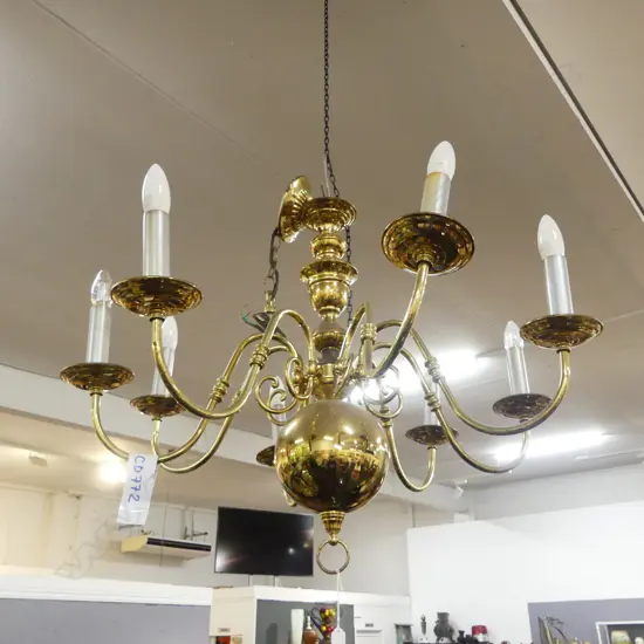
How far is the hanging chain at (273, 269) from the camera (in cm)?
125.9
